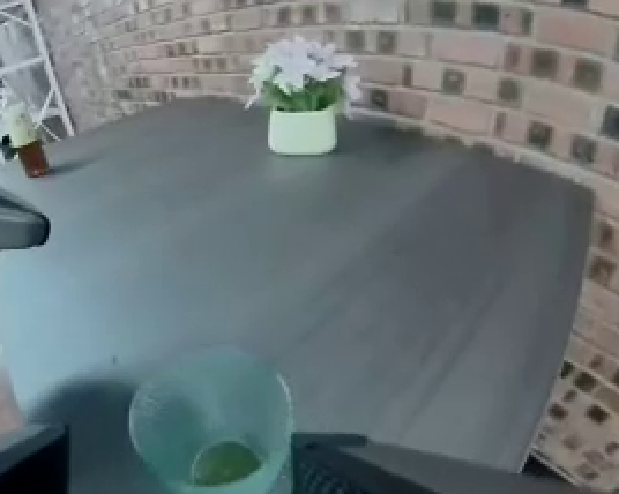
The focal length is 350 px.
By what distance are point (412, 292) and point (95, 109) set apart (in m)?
2.02

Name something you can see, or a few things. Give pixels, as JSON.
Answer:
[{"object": "cup", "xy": [209, 437]}]

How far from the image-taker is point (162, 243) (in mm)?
402

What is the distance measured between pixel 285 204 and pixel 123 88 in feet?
4.41

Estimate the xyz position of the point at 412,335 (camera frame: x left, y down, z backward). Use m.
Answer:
(-0.090, 0.074, -0.309)

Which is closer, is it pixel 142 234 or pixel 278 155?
pixel 142 234

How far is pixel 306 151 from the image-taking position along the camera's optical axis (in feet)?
2.04

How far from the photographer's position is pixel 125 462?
19.1cm

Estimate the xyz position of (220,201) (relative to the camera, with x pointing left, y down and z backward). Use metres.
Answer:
(0.124, -0.066, -0.489)

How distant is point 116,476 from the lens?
183 millimetres

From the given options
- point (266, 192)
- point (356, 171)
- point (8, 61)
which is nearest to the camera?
point (266, 192)

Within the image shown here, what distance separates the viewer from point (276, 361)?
278mm

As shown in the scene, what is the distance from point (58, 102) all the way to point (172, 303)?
8.112 feet

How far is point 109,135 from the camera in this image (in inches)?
31.74

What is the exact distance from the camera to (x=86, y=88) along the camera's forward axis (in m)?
1.62

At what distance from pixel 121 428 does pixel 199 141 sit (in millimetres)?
619

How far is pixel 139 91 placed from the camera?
1278mm

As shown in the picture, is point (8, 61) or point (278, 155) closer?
point (278, 155)
